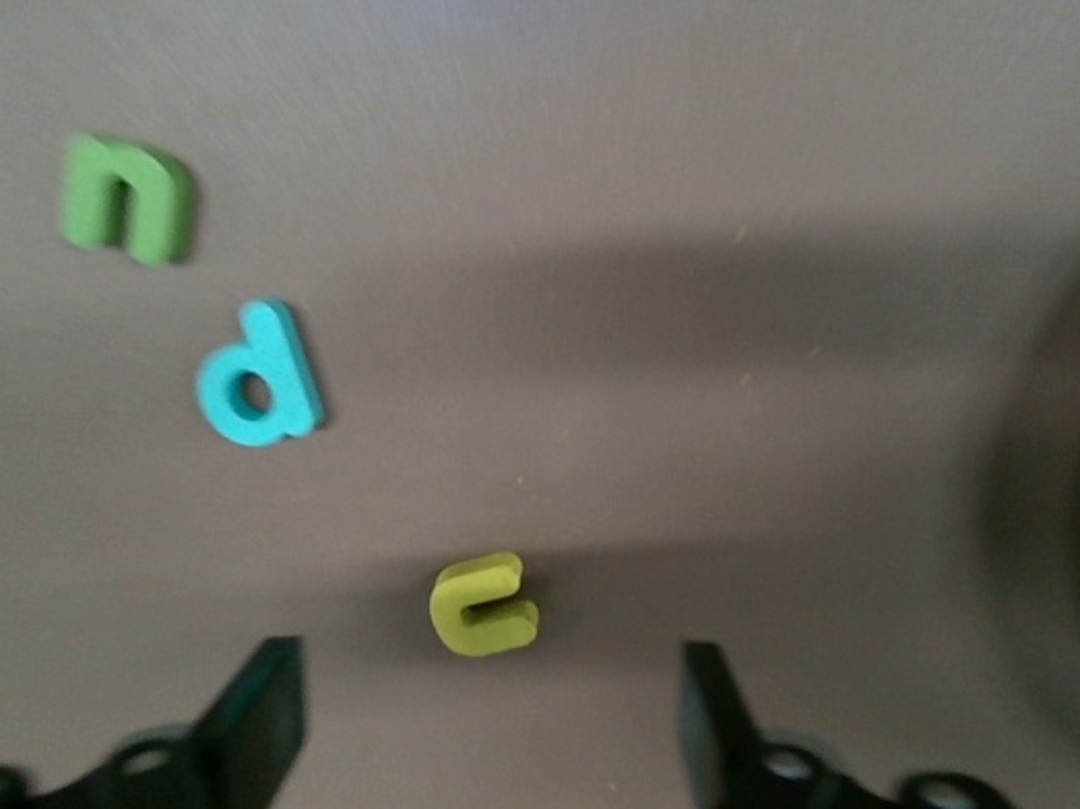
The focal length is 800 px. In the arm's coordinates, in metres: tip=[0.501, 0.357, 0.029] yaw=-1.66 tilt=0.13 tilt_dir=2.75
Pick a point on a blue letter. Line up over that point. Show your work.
Blue letter: at (271, 353)
Where the gripper would land: (509, 597)
Gap right in the image ≈ -0.053 m
Gap up in the image ≈ 0.062 m
Image right, in the arm's axes = (cos(yaw), sin(yaw)) = (cos(-1.66), sin(-1.66)) = (-0.089, -0.996)
Image up, in the arm's axes = (-sin(yaw), cos(yaw)) = (0.996, -0.089)
Move = gap right * image right + gap up * image up = -0.053 * (-0.089, -0.996) + 0.062 * (0.996, -0.089) = (0.066, 0.047) m
Target = tip + move = (0.501, 0.357) + (0.066, 0.047) = (0.567, 0.404) m
Distance to move = sqrt(0.066^2 + 0.047^2) = 0.081 m
Lined up already (within 0.02 m)? 0.081 >= 0.02, so no
